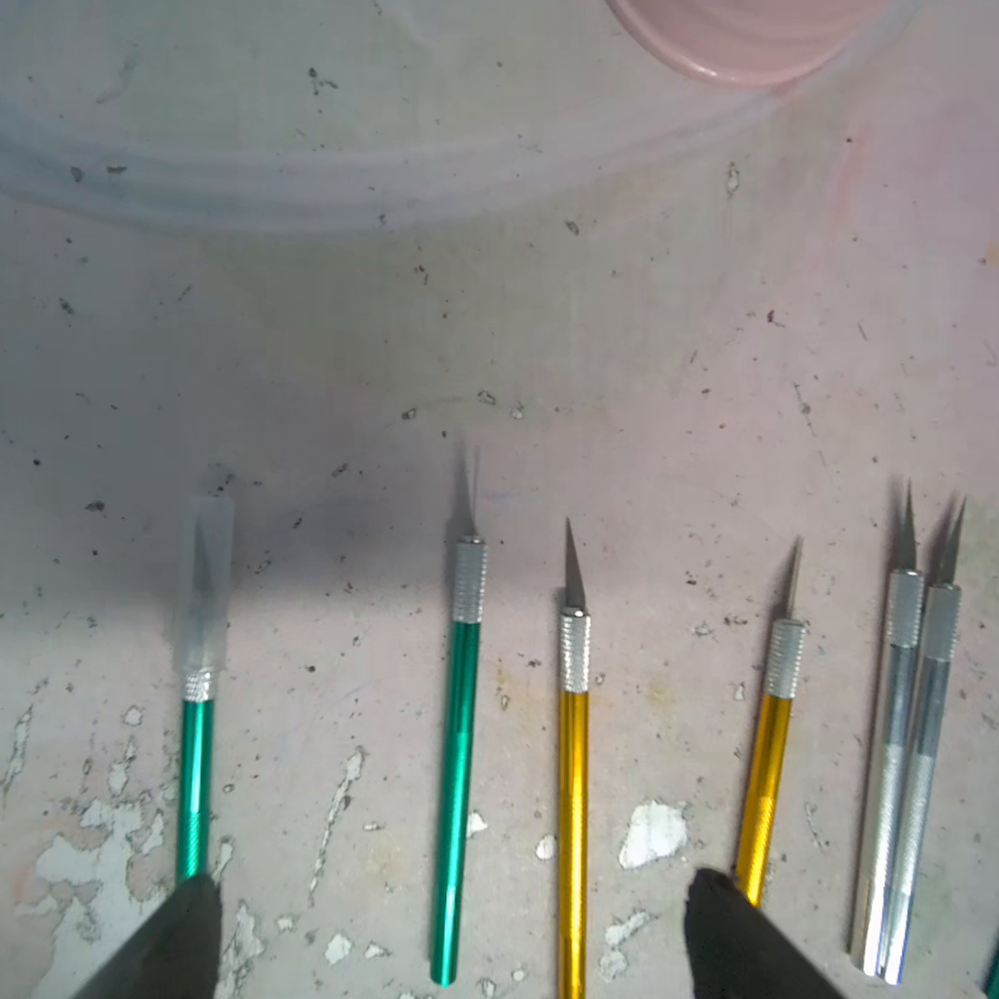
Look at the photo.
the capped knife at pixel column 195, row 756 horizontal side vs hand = left
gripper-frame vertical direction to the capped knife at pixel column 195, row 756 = down
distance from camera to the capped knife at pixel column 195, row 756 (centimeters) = 15
